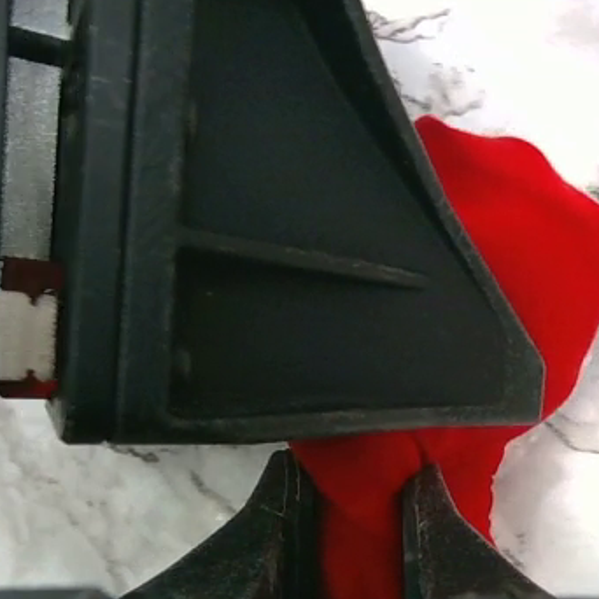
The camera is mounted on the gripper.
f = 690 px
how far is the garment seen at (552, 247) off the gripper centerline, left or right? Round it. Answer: 4 cm right, roughly.
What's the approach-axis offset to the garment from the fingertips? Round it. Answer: The garment is 3 cm ahead.
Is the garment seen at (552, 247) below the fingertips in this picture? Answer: No.
